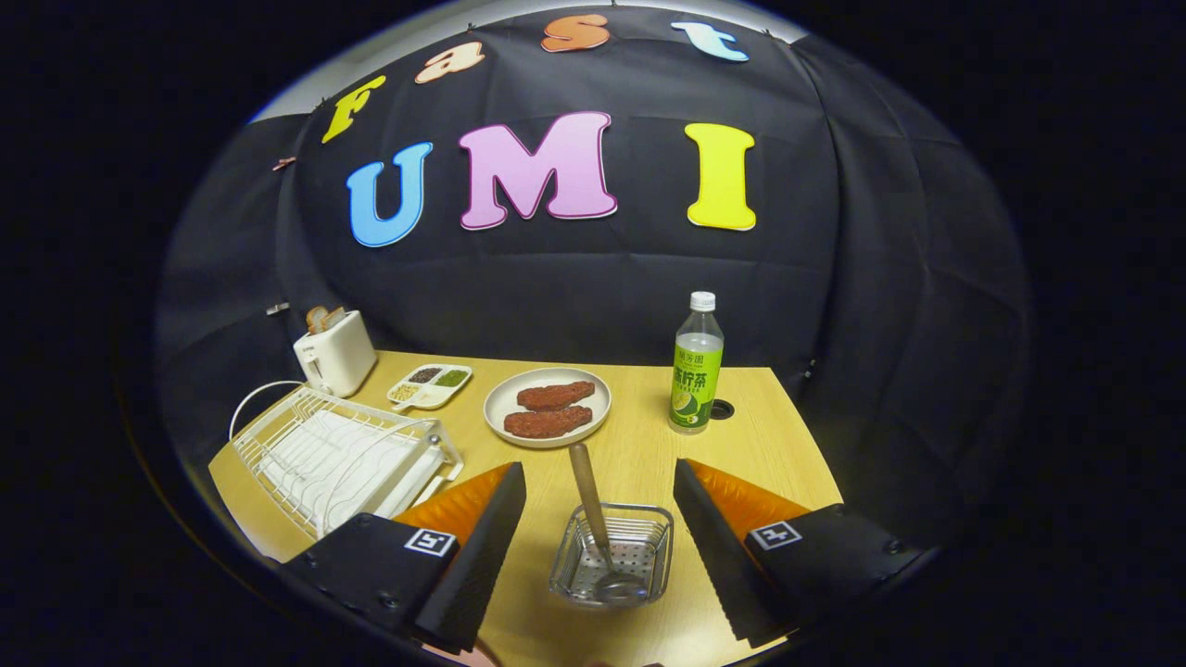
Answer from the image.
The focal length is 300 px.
1. The green bottle width?
A gripper closing on the green bottle needs an opening of about 2.2 in.
2. I'd like the distance from the camera to the green bottle.
Relative to the camera, the green bottle sits at a depth of 13.2 in.
